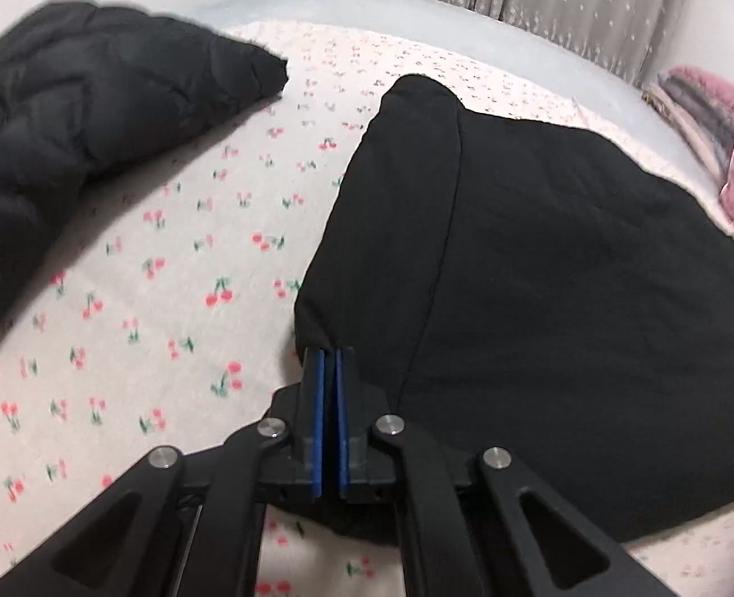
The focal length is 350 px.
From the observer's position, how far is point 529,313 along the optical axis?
179mm

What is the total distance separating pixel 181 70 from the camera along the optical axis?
174 mm

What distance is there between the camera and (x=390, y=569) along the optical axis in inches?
4.17

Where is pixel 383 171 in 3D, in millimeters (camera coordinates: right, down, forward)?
(12, -82, 216)

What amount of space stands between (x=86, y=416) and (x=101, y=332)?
0.04 metres

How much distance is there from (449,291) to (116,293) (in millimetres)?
177

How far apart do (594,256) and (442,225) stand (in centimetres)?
11.8

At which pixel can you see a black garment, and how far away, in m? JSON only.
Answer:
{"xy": [538, 277], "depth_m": 0.194}

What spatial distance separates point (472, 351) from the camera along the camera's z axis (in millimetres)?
163

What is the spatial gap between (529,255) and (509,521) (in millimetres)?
180

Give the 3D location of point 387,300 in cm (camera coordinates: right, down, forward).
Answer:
(0.9, 0.1, 16.4)

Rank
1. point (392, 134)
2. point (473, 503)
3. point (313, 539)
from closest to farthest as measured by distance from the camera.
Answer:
point (473, 503) → point (313, 539) → point (392, 134)

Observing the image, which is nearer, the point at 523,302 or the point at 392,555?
the point at 392,555

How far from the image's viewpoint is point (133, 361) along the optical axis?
13.3 cm

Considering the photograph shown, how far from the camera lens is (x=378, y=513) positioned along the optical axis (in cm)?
10.5

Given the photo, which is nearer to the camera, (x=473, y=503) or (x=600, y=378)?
(x=473, y=503)

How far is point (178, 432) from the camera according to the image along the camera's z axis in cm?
12.2

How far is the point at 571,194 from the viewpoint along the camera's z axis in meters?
0.24
